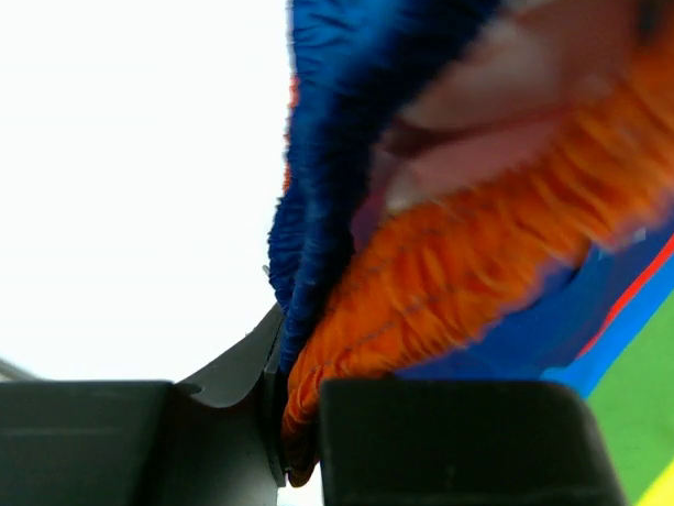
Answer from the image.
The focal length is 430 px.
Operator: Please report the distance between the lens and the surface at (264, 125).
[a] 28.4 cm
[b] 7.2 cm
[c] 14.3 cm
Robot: a
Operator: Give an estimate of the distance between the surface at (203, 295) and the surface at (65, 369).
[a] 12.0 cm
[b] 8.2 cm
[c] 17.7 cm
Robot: c
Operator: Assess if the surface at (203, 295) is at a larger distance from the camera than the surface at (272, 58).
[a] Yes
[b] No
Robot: a
